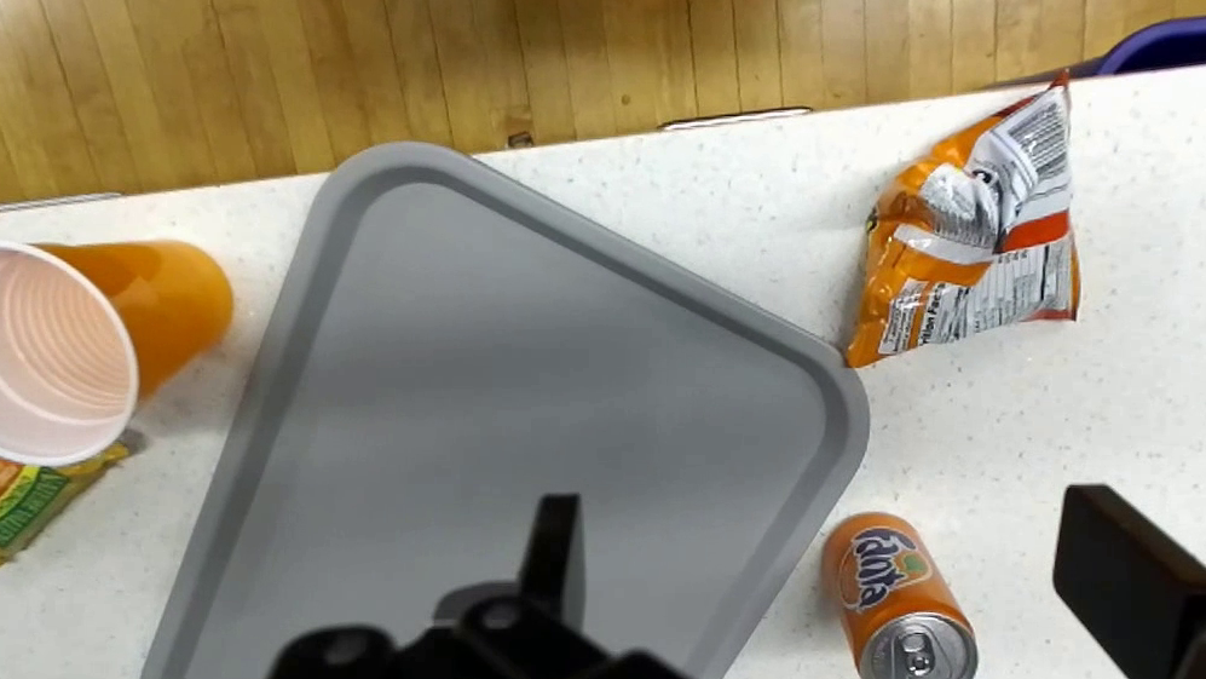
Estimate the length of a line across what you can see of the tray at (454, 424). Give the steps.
True size ~ 30.5 cm
Edges: (231, 427), (760, 621)
Apparent size = sqrt((760 - 231)**2 + (621 - 427)**2) = 563 px
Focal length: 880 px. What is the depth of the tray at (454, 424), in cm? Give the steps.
Depth = focal length * true size / apparent size = 880 * 30.5 / 563 = 47.7 cm
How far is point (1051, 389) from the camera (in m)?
0.469
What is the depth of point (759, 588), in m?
0.494
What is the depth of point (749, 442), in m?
0.480
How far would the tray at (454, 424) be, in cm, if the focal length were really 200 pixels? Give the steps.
Depth = focal length * true size / apparent size = 200 * 30.5 / 563 = 10.8 cm
